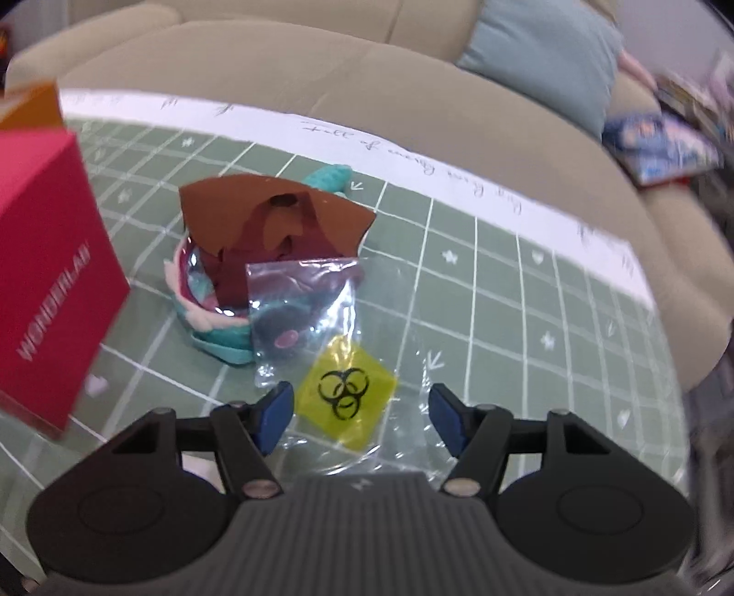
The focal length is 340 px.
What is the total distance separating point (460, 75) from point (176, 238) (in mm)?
723

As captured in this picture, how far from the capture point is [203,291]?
18.0 cm

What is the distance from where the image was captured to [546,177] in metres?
0.440

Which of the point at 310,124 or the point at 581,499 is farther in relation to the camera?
the point at 310,124

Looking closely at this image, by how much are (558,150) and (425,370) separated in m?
0.556

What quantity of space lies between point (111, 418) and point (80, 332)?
5.1 cm

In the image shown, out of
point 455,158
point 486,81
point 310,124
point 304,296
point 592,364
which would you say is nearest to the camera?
point 304,296

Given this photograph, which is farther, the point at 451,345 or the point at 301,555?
the point at 451,345

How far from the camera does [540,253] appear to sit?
1.038 feet

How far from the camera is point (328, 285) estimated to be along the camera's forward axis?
0.187 m

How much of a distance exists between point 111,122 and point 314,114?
0.281 metres

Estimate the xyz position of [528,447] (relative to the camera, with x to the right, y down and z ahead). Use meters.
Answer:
(0.044, 0.037, 0.078)

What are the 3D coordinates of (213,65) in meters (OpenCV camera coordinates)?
(-0.265, -0.431, 0.451)

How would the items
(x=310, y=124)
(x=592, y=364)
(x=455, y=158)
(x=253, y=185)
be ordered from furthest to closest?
1. (x=455, y=158)
2. (x=310, y=124)
3. (x=592, y=364)
4. (x=253, y=185)

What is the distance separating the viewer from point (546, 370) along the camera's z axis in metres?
0.233

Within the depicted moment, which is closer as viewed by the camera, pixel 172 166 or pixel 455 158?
pixel 172 166

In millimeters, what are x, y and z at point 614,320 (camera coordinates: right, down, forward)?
(263, 12, 290)

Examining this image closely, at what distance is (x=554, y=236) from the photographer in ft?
1.129

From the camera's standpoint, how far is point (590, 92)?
2.073 feet

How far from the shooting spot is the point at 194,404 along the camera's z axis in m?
0.167

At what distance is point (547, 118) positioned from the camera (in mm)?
616

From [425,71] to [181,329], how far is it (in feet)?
2.280

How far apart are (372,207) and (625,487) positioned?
277 millimetres
